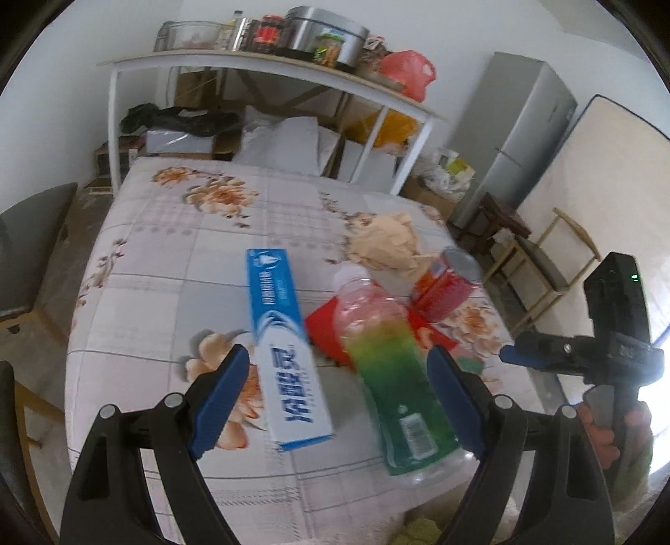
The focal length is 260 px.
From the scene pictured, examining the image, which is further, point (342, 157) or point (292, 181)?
point (342, 157)

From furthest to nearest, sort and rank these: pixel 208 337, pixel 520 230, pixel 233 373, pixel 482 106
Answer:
pixel 482 106
pixel 520 230
pixel 208 337
pixel 233 373

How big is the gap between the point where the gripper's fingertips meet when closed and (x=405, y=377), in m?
0.088

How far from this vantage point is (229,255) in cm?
29.8

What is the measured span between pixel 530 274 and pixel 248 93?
2.306m

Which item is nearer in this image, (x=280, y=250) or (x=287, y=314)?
(x=287, y=314)

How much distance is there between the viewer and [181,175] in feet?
1.288

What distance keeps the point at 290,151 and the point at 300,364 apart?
1210mm

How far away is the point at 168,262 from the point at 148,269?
0.026 meters

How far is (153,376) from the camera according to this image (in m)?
0.169

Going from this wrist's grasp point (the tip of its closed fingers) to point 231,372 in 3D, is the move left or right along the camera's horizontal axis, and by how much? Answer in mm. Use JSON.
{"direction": "left", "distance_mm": 41}

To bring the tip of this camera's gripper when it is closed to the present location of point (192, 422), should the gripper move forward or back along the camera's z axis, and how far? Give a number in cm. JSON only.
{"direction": "back", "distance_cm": 6.9}

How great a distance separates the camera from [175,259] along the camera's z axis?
0.860 ft

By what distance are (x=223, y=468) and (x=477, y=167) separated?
2.118 metres

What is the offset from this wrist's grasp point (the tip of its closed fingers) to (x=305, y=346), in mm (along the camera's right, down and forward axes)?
(-25, 19, 80)

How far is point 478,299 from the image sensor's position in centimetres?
41.1

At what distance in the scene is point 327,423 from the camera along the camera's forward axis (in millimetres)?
170

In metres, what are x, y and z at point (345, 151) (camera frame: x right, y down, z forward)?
(0.067, -0.829, 1.491)

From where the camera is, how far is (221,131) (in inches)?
32.53

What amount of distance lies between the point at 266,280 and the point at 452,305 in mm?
222

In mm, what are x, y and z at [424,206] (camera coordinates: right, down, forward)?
(238, -201, 634)

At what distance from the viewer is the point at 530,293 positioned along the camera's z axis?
4.656ft

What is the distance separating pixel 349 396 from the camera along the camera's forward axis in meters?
0.226

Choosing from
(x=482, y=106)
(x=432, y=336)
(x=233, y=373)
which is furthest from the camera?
(x=482, y=106)

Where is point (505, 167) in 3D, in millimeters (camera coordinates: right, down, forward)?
(1251, -842, 1453)

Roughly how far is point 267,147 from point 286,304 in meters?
1.092

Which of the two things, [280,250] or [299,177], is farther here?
[299,177]
